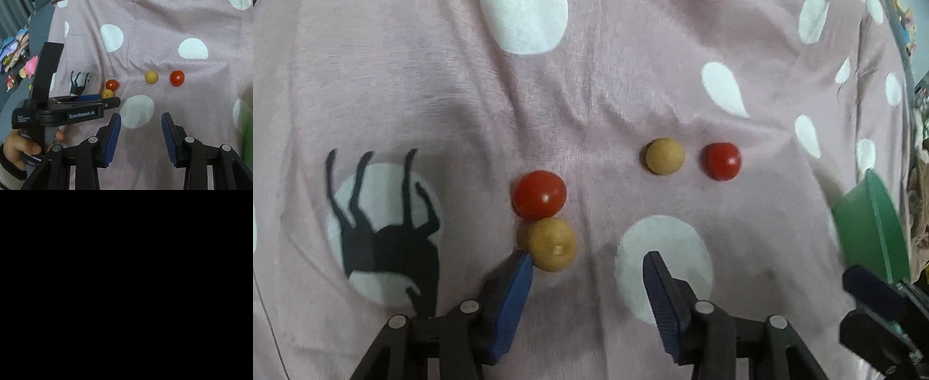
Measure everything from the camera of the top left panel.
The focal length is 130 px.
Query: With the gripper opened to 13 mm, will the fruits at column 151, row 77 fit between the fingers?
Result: no
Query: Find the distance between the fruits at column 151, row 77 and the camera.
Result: 254 mm
